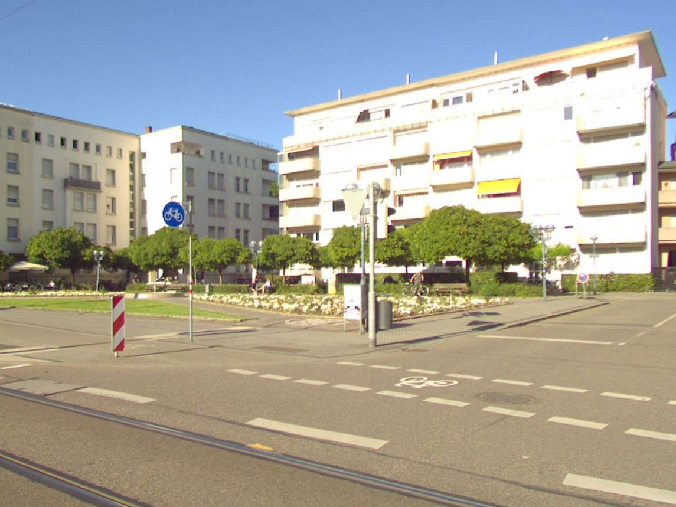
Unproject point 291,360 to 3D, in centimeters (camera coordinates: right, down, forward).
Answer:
(-86, 192, 1084)

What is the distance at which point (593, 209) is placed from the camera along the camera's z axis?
158 feet

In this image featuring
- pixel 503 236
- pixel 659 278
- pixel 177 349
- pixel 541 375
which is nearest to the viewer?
pixel 541 375

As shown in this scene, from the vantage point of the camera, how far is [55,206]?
6028 centimetres

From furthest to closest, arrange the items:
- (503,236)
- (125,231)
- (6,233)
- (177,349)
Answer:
(125,231) → (6,233) → (503,236) → (177,349)

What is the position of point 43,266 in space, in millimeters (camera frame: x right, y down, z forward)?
(-31526, 1281, 59475)

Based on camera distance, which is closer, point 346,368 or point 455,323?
point 346,368

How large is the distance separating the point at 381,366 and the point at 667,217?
155 ft

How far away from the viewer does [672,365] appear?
10.9 meters

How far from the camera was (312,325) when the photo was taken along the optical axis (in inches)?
706

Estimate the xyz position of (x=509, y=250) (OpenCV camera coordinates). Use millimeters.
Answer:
(9651, -127, 35725)

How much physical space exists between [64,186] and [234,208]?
21.2m

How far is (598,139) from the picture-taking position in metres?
48.1

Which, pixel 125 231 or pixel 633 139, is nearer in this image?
pixel 633 139

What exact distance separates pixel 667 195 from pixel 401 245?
75.8 feet

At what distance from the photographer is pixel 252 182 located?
7747 centimetres

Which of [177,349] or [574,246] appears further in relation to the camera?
[574,246]

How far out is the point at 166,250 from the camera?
49608mm

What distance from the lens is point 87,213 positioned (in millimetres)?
62882

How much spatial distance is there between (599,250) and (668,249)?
654 cm

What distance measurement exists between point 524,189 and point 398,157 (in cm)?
1107

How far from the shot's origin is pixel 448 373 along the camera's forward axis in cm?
946

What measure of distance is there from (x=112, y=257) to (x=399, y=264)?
3046 cm
